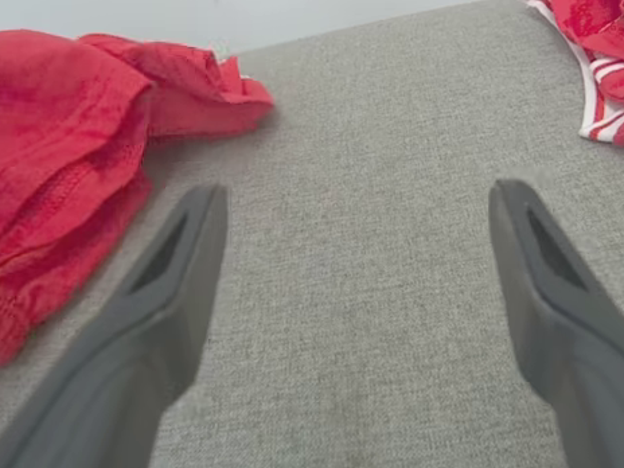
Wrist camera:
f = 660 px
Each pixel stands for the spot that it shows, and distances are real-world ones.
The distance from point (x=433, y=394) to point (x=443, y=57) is 20.4 centimeters.
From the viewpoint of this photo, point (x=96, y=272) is 25.5 centimeters away.
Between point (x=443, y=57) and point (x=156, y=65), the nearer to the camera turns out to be point (x=156, y=65).
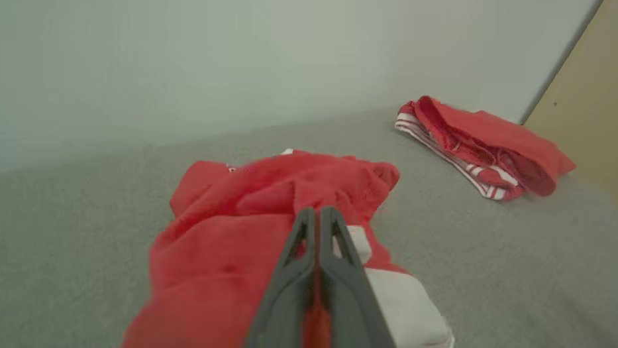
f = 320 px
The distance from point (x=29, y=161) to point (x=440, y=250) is 46.1 centimeters.
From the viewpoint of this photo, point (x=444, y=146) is 37.5 centimeters away.
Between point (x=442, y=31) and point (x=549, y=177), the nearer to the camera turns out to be point (x=549, y=177).
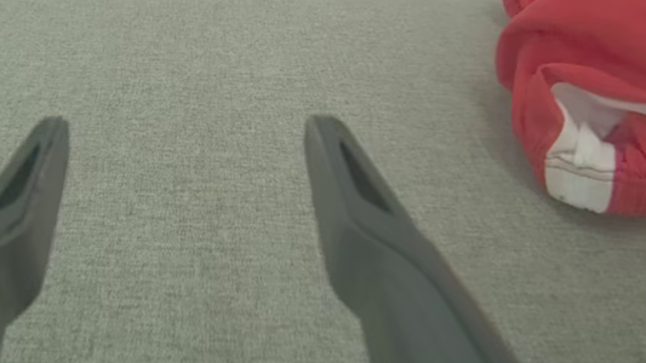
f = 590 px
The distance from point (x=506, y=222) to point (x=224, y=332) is 12.0 centimeters.
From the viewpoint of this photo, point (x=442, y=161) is 26.7 centimeters away.
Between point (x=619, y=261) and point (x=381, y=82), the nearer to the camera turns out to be point (x=619, y=261).
